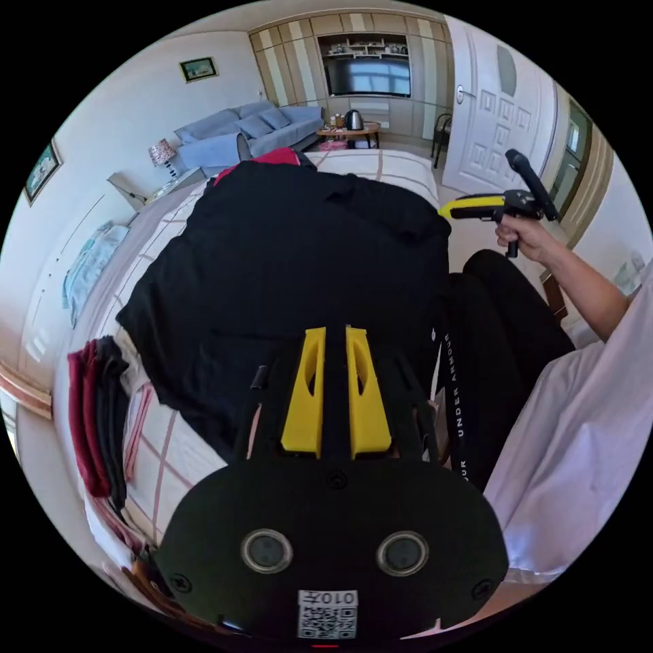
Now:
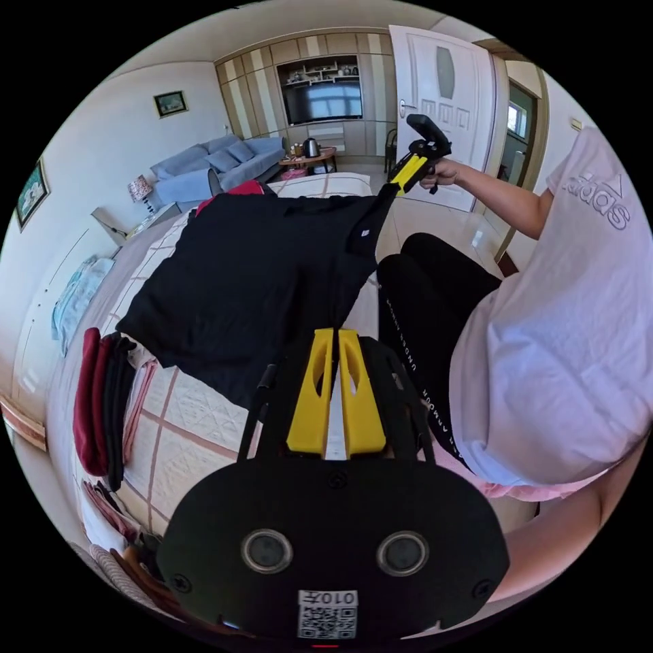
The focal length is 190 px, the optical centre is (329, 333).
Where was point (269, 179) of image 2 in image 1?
[305, 148]
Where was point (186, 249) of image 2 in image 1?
[198, 226]
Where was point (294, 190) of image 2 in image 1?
[339, 165]
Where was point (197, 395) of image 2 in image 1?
[202, 449]
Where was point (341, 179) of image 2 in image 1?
[397, 160]
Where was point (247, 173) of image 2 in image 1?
[280, 140]
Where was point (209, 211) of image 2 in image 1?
[229, 182]
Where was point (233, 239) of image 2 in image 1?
[255, 223]
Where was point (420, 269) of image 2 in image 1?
[490, 303]
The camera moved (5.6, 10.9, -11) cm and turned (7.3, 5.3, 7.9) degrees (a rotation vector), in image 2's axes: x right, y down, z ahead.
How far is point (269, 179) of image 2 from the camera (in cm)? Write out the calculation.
In image 1: (305, 148)
Lens distortion: too large to triangulate
Depth by eye ≈ 217.2 cm
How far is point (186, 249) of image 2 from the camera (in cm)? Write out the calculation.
In image 1: (198, 226)
Lens distortion: too large to triangulate
Depth by eye ≈ 54.3 cm
